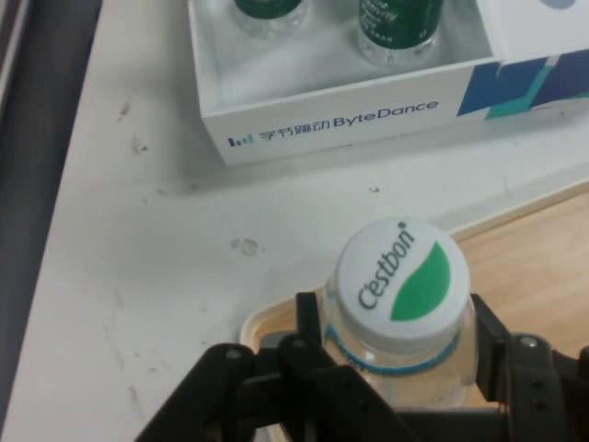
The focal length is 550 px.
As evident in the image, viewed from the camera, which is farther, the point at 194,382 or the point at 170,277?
the point at 170,277

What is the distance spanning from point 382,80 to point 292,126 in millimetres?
72

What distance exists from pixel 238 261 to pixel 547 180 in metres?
0.236

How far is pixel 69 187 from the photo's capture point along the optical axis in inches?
17.74

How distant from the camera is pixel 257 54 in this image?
470mm

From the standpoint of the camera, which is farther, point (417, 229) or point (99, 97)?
point (99, 97)

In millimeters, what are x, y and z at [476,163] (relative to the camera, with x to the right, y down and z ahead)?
(137, -43, 425)

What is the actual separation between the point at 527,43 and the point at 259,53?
0.212 meters

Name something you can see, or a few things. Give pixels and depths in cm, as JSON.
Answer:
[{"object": "box", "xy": [341, 120], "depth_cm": 39.8}]

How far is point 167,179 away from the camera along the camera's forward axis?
444 mm

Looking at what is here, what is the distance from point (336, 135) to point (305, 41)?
102 mm

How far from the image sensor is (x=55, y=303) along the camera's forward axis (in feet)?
1.376

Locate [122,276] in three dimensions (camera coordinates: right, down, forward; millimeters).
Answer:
(-130, 43, 421)

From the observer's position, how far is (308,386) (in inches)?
4.36

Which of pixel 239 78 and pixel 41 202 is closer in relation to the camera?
pixel 239 78

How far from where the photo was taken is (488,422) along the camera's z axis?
10.8 cm

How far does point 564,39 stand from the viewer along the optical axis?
1.181 feet

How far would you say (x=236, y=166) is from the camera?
1.442ft
